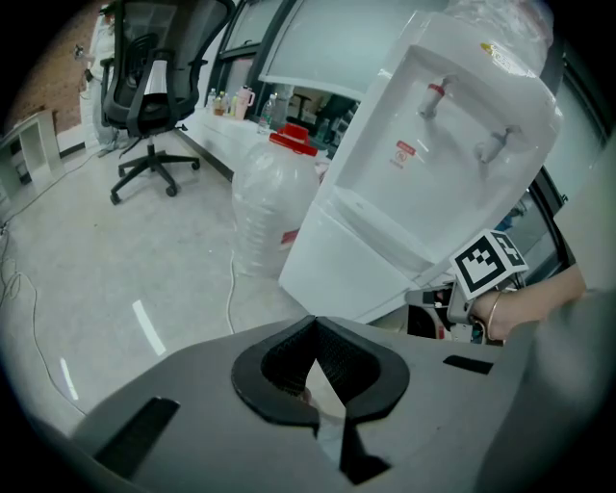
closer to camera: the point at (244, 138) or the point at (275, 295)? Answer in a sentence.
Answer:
Looking at the point at (244, 138) and the point at (275, 295), what sits nearer the lens is the point at (275, 295).
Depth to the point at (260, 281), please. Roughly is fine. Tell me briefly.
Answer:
The camera depth at the point at (260, 281) is 552 millimetres.
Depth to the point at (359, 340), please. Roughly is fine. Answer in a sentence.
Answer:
Relative to the camera, the point at (359, 340) sits at a depth of 66 millimetres.
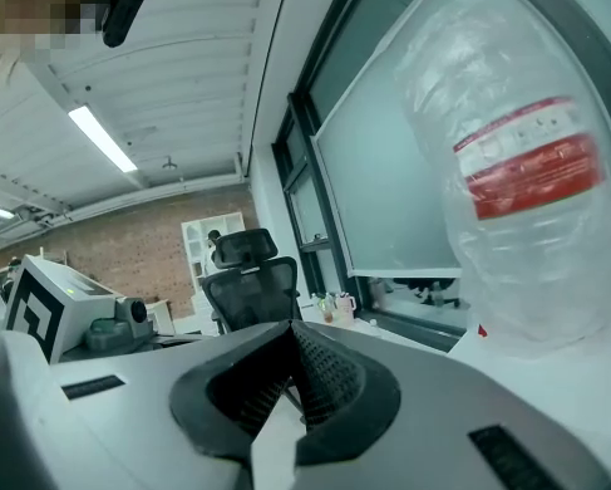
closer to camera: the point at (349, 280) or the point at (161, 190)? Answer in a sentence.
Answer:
Looking at the point at (349, 280) and the point at (161, 190), what sits nearer the lens is the point at (349, 280).
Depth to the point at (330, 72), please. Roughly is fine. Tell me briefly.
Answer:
The camera depth at the point at (330, 72) is 1135 millimetres.
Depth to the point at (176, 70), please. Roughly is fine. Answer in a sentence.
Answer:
Relative to the camera, the point at (176, 70) sits at a depth of 1057 millimetres.
